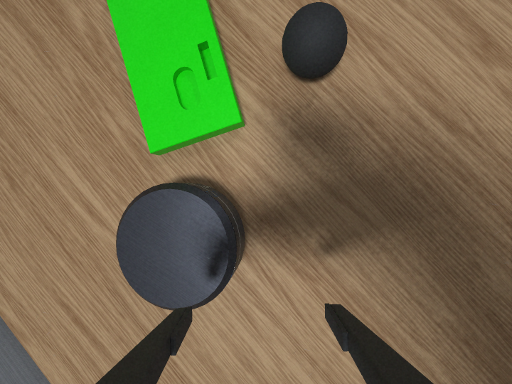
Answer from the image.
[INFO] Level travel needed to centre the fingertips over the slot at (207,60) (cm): 16
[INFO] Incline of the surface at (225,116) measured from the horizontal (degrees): 0
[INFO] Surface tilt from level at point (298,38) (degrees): 37
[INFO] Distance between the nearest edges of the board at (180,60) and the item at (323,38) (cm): 4
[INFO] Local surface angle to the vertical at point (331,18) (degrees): 67
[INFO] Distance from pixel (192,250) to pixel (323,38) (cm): 15
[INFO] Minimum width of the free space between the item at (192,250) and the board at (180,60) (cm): 3
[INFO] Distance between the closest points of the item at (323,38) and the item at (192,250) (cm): 10
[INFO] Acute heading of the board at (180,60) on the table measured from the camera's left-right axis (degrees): 74
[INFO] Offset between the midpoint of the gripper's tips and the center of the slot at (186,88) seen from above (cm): 14
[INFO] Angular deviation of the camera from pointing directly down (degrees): 9
